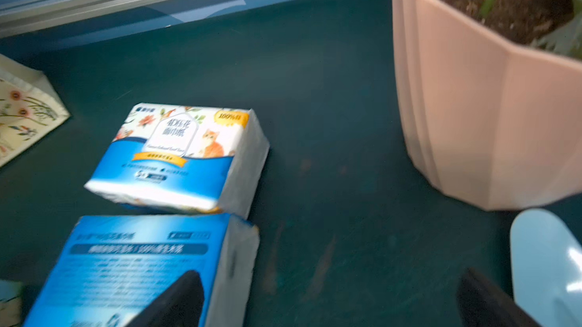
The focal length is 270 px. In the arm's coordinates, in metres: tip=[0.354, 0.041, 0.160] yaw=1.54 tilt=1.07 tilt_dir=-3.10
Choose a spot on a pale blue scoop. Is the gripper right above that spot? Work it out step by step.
Pale blue scoop: pixel (564, 281)
Where the gripper would land: (350, 315)
Offset right in the image ≈ 0.165 m
Offset up in the image ≈ 0.020 m
Image right, in the arm's axes = (cos(yaw), sin(yaw)) = (cos(1.54), sin(1.54)) = (0.031, 1.000)
Image up, in the arm's axes = (-sin(yaw), cos(yaw)) = (-1.000, 0.031)
Move = offset right · image right + offset up · image up = 0.165 · (0.031, 1.000) + 0.020 · (-1.000, 0.031) = (-0.015, 0.166) m
Target = tip + move = (0.354, 0.041) + (-0.015, 0.166) = (0.339, 0.207) m
Length of the move = √((-0.015)² + 0.166²) = 0.167 m
Lined up (within 0.02 m)? 0.167 ≥ 0.02, so no
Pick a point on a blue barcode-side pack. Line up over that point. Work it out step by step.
Blue barcode-side pack: pixel (129, 281)
Where the gripper would land: (350, 315)
Offset right in the image ≈ -0.154 m
Offset up in the image ≈ 0.016 m
Image right, in the arm's axes = (cos(yaw), sin(yaw)) = (cos(1.54), sin(1.54)) = (0.031, 1.000)
Image up, in the arm's axes = (-sin(yaw), cos(yaw)) = (-1.000, 0.031)
Move = offset right · image right + offset up · image up = -0.154 · (0.031, 1.000) + 0.016 · (-1.000, 0.031) = (-0.021, -0.154) m
Target = tip + move = (0.354, 0.041) + (-0.021, -0.154) = (0.333, -0.113) m
Length of the move = √((-0.021)² + (-0.154)²) = 0.155 m
Lined up to begin with (within 0.02 m)? 0.155 ≥ 0.02, so no
